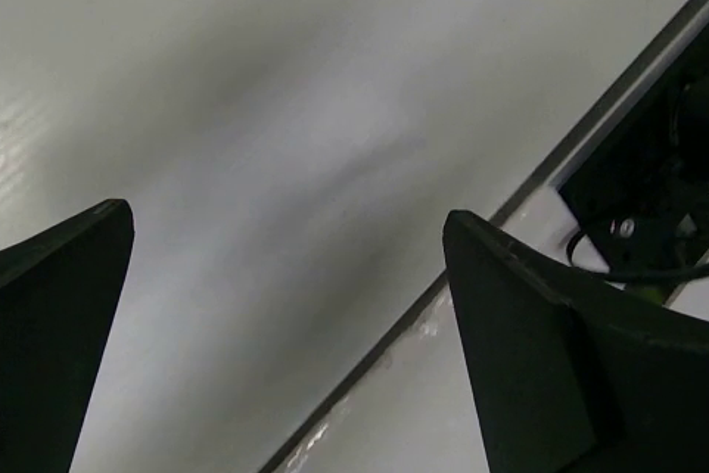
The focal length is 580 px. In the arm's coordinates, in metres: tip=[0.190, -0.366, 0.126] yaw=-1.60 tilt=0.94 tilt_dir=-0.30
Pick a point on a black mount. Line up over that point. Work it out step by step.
Black mount: at (684, 156)
Spot straight below the gripper: (207, 192)
Gap right in the picture ≈ 0.269 m
Gap up in the picture ≈ 0.019 m
Picture right, in the arm's axes = (cos(yaw), sin(yaw)) = (cos(-1.60), sin(-1.60)) = (-0.029, -1.000)
Picture up, in the arm's axes = (-sin(yaw), cos(yaw)) = (1.000, -0.029)
Move = gap right * picture right + gap up * picture up = 0.269 * (-0.029, -1.000) + 0.019 * (1.000, -0.029) = (0.011, -0.270) m
Target = tip + move = (0.190, -0.366) + (0.011, -0.270) = (0.201, -0.636) m
Distance to move = sqrt(0.011^2 + (-0.270)^2) = 0.270 m
Lined up already (within 0.02 m)? 0.270 >= 0.02, so no
